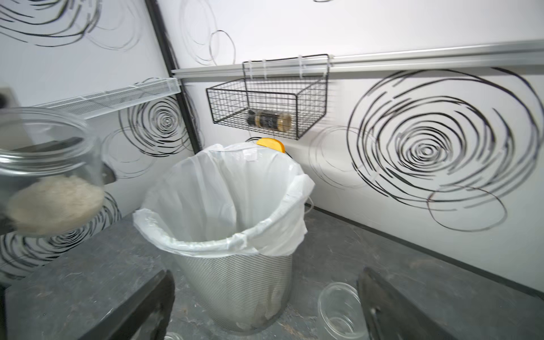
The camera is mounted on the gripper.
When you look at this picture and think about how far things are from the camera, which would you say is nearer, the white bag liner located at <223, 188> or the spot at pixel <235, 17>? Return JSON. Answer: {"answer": "white bag liner located at <223, 188>"}
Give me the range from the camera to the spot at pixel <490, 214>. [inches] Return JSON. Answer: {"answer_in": 15.7}
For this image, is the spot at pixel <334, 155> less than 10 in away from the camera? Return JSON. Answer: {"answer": false}
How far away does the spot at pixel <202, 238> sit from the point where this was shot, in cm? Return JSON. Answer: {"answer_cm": 43.5}
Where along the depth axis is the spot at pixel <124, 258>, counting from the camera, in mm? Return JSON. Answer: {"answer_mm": 572}
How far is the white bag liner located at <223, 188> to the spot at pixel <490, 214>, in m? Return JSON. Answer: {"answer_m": 0.573}
